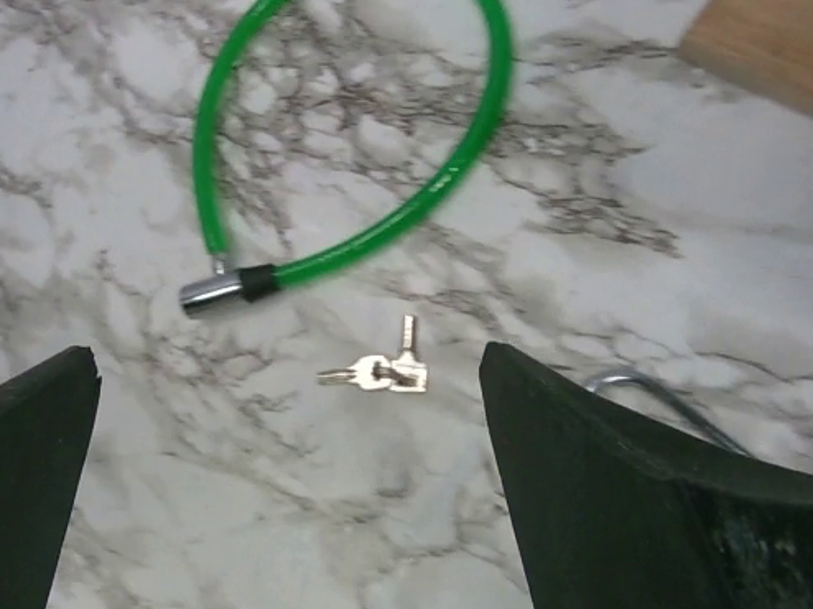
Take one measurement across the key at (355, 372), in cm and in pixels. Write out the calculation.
Actual size ≈ 3.7 cm
Endpoints: (320, 372), (385, 372)
Size in the image = 385 - 320 = 65 px
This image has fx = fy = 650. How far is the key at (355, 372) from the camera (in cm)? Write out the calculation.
Depth = focal length * actual size / size in the image = 650 * 3.7 / 65 = 37.0 cm
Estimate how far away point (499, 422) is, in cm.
13.8
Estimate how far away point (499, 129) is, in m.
0.352
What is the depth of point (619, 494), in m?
0.084
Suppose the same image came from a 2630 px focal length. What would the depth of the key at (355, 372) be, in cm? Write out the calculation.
Depth = focal length * actual size / size in the image = 2630 * 3.7 / 65 = 149.7 cm
